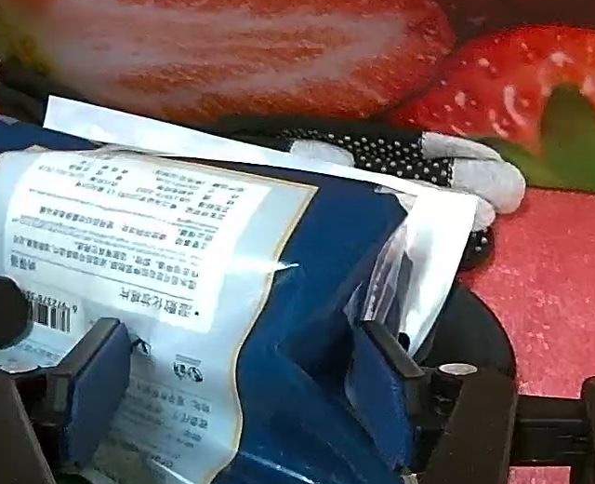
far object the surface at 511,73 vs the surface at 334,432 = surface at 511,73
the surface at 354,466 compared to the surface at 578,280, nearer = surface at 354,466
the surface at 422,211 distance from lens (centimeters) = 18.6
range to the surface at 580,88 (centimeters) = 17.5
depth of the surface at 586,109 (centimeters) = 18.1
